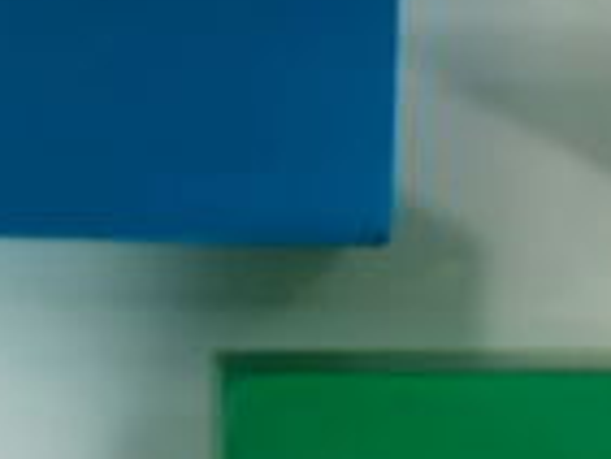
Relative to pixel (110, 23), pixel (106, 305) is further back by 2.9 centimeters.
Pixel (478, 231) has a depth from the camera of 16.9 centimeters.
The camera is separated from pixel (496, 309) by 16.9 centimeters.
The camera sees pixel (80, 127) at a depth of 13.5 centimeters.
